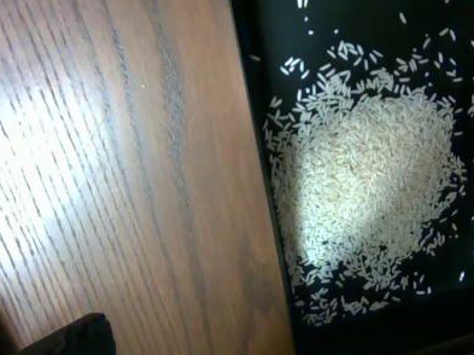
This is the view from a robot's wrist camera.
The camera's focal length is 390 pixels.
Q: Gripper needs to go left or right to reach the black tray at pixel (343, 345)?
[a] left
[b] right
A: [b] right
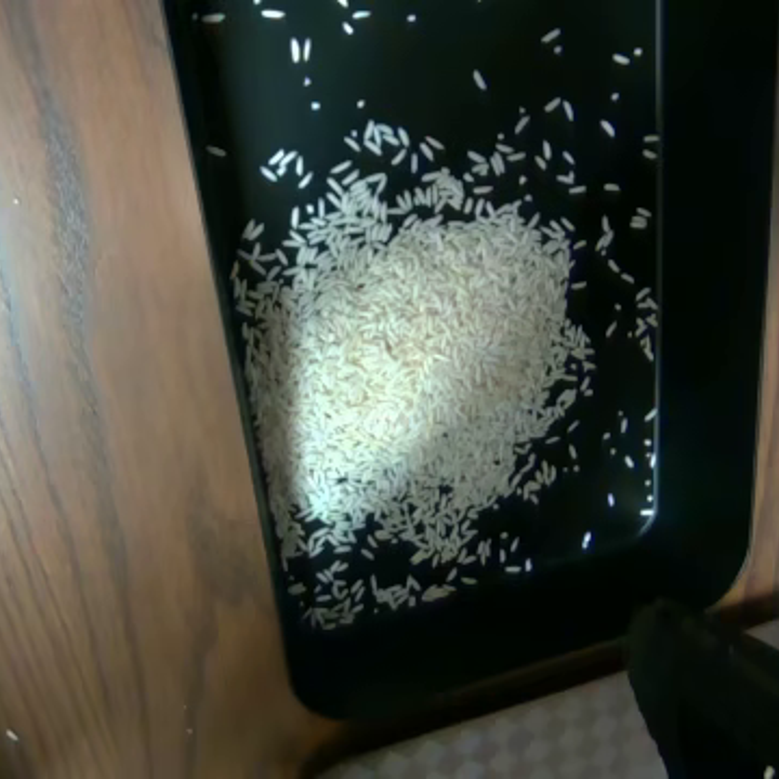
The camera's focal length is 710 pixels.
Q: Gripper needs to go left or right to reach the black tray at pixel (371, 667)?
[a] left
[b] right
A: [b] right
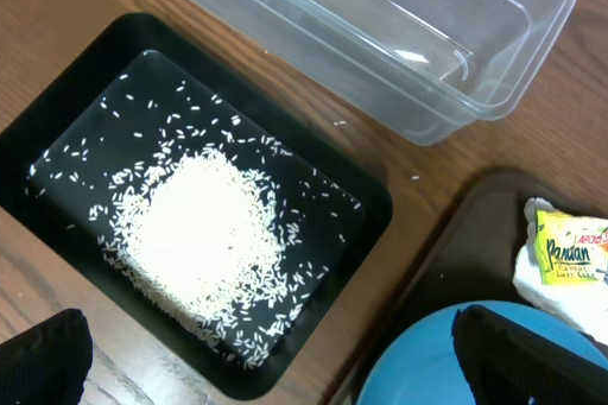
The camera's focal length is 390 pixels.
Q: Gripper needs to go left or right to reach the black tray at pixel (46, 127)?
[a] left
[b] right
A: [a] left
